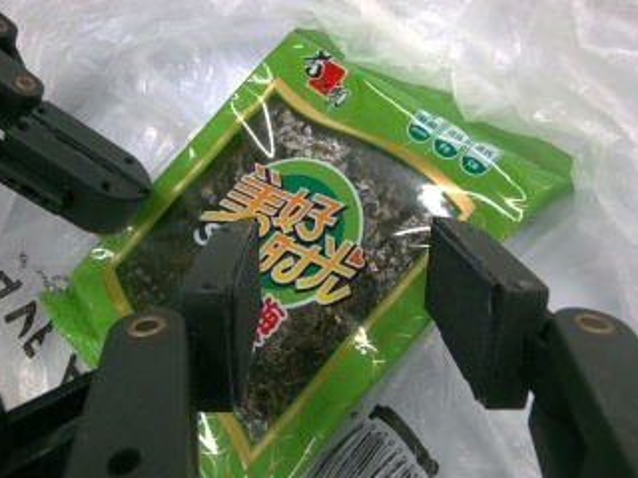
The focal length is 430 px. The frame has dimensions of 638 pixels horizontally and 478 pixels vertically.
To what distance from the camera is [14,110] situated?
135 mm

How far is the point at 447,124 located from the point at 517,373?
0.270 feet

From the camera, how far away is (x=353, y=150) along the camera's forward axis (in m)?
0.140

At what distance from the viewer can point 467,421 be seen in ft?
0.386

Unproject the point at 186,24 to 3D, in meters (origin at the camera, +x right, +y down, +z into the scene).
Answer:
(-0.065, -0.106, 0.212)

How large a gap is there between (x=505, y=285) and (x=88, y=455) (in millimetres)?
62

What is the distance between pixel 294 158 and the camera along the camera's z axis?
0.483 ft

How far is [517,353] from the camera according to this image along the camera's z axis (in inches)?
2.83

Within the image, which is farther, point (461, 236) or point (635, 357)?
point (461, 236)

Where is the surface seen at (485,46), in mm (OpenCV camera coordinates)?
(56, -65, 145)

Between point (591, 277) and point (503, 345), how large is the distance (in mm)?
70

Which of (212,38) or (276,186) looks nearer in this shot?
(276,186)

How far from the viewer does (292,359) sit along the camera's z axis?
12.4 cm

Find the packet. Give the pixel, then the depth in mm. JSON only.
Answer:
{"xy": [318, 247], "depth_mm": 134}

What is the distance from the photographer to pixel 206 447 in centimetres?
12.1

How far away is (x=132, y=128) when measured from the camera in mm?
198

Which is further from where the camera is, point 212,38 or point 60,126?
point 212,38

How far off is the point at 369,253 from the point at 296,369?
0.039 metres
